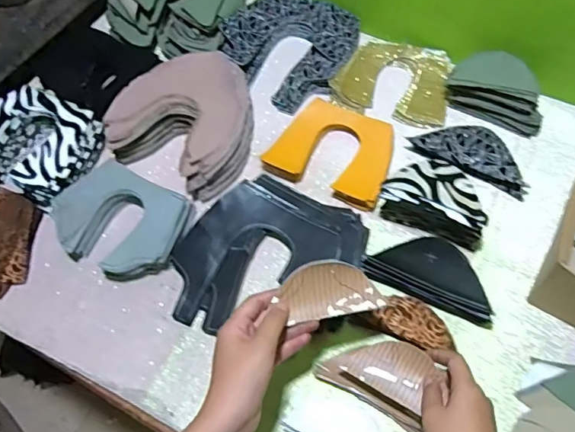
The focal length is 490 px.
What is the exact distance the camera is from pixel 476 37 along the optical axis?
636 millimetres

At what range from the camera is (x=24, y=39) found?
0.83 meters

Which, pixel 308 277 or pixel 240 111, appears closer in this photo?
pixel 308 277

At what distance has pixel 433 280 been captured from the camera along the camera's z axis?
523mm

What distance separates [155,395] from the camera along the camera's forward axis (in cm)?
54.4

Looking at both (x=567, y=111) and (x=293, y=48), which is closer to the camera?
(x=567, y=111)

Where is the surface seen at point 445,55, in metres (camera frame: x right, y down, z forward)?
(0.233, -0.234, 0.678)

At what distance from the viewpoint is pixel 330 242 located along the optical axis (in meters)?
0.56

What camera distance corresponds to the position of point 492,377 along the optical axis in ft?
1.63

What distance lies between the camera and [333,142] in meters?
0.66

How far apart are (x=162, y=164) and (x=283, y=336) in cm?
34.4

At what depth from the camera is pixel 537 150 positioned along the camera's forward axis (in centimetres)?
60.7

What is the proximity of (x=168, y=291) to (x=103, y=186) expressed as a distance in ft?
0.51

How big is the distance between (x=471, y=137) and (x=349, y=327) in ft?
0.96

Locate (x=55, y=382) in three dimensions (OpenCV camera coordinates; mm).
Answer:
(-548, 402, 1279)

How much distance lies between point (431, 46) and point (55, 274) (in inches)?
23.00

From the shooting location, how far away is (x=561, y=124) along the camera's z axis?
0.61 metres

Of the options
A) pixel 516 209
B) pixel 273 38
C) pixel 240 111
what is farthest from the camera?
pixel 273 38

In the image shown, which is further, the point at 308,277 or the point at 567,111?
the point at 567,111

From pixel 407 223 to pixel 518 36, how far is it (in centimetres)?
28.6

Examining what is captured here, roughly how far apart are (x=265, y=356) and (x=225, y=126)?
0.33 metres

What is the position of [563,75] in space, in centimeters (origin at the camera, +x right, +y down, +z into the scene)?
(35.3, -17.9, 57.4)

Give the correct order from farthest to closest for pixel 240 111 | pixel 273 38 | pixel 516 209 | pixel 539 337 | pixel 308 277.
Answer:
1. pixel 273 38
2. pixel 240 111
3. pixel 516 209
4. pixel 539 337
5. pixel 308 277
